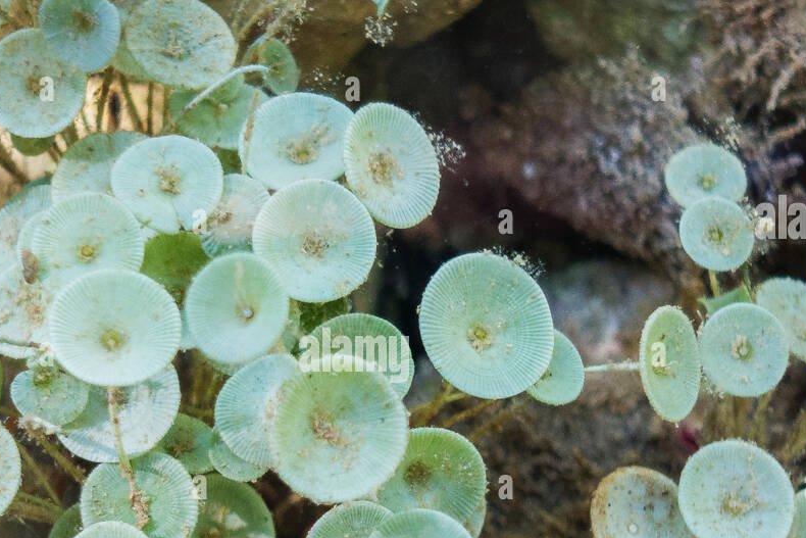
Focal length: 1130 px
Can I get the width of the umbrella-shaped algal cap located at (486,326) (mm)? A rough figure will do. 9 mm
